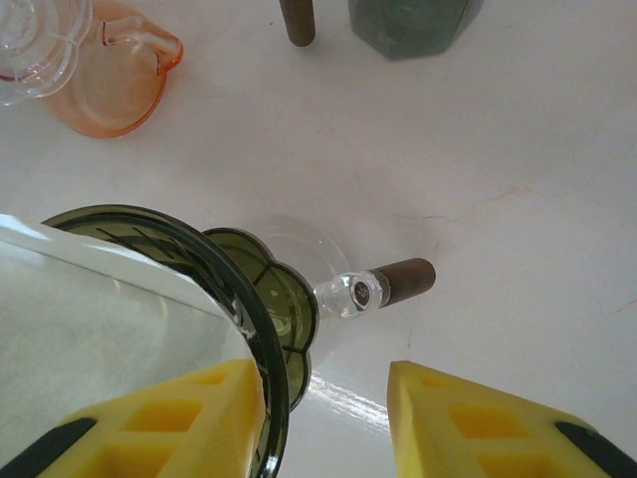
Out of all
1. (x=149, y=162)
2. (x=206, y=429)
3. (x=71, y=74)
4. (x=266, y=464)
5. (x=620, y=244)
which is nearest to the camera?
(x=206, y=429)

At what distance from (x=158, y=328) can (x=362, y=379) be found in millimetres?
196

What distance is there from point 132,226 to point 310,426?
23.2 centimetres

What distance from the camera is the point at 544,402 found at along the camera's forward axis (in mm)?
261

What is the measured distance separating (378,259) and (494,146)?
0.363 ft

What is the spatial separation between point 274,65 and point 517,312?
9.78 inches

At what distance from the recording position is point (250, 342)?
104 millimetres

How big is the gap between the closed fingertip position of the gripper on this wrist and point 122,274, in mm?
67

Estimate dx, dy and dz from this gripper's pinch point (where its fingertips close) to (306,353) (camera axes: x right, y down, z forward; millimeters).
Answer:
(-6, 17, 79)

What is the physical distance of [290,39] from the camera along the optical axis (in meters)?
0.291

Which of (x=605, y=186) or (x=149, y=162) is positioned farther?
(x=149, y=162)

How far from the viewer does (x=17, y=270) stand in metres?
0.111

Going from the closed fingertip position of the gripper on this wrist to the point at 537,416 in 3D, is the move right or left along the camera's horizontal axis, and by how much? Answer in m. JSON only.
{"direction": "right", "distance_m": 0.036}

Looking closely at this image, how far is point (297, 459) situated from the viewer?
0.957 ft

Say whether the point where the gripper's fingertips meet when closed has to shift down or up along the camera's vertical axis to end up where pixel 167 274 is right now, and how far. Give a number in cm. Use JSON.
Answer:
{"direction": "up", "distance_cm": 2.4}

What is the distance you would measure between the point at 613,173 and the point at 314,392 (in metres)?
0.254

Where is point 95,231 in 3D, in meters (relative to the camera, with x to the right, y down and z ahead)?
(-0.066, -0.002, 0.116)

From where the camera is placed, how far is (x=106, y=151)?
319 mm

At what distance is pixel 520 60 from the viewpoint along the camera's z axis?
26.4 cm

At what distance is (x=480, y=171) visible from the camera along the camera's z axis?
26.8 centimetres

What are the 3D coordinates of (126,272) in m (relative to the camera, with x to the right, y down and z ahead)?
(-0.056, 0.010, 0.115)

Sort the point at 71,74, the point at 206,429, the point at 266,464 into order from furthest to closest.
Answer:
1. the point at 71,74
2. the point at 266,464
3. the point at 206,429

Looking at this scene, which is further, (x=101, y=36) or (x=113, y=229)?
(x=101, y=36)

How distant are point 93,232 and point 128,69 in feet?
0.636

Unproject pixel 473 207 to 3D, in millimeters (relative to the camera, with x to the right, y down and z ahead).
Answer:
(108, -22, 269)

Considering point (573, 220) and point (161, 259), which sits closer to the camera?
point (161, 259)

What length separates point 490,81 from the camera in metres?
0.267
